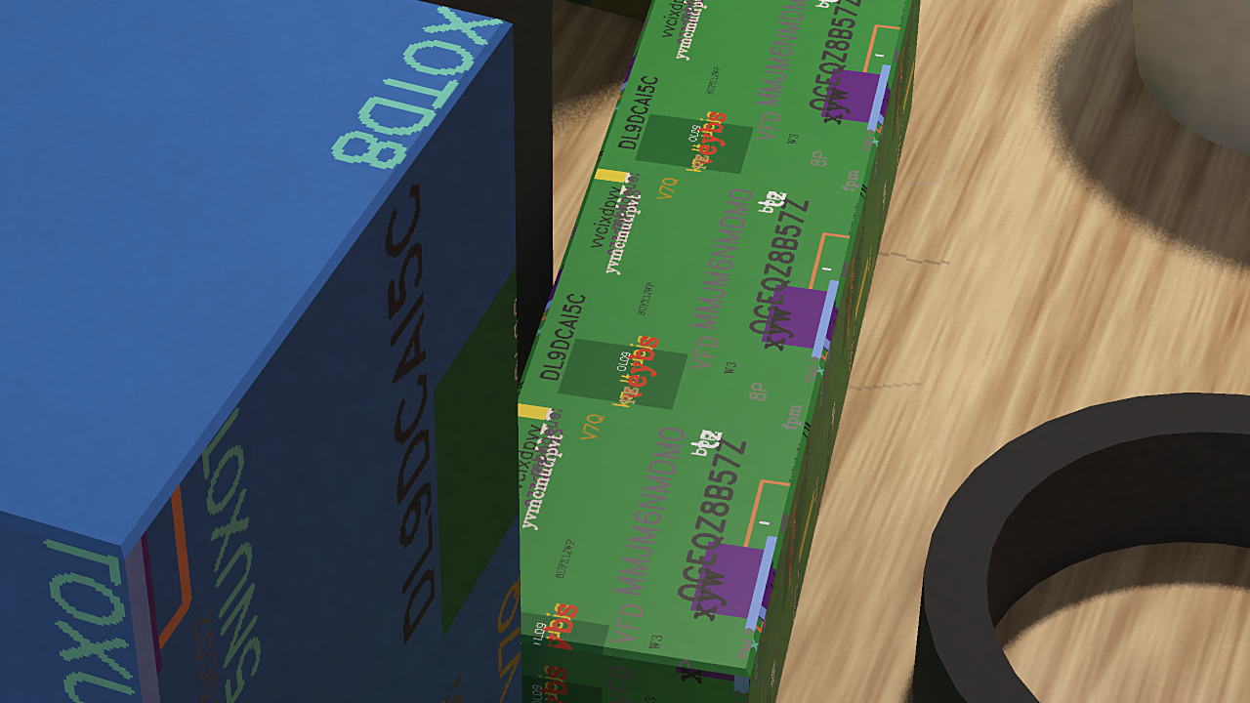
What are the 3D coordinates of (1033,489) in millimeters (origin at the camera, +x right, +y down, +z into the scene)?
(63, 21, 499)

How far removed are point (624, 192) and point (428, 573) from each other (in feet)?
0.511

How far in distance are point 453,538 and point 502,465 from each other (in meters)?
0.015

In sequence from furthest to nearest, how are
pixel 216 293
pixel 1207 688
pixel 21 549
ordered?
pixel 1207 688 > pixel 216 293 > pixel 21 549

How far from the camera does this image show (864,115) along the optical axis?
0.547 m

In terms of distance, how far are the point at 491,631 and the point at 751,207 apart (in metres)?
0.132

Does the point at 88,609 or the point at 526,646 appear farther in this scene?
the point at 526,646

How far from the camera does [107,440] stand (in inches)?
12.22

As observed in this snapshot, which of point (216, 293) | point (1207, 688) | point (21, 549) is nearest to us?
point (21, 549)

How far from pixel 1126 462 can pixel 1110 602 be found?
0.075 ft

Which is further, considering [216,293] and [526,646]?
[526,646]

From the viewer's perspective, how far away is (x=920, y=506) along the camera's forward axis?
1.739 feet

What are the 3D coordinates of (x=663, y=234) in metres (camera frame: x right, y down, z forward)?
(0.006, -0.019, 0.522)

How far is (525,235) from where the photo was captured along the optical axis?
1.743ft

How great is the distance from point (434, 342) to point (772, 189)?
0.567ft

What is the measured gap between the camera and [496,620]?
416 mm

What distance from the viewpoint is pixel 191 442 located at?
310 mm

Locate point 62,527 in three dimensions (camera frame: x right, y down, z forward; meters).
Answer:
(-0.052, 0.016, 0.301)

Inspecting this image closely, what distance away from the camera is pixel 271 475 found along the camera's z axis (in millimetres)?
329

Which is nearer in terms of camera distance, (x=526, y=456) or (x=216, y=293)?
(x=216, y=293)

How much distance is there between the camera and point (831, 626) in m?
0.509

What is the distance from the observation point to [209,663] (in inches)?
12.82

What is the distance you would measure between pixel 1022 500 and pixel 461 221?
159mm
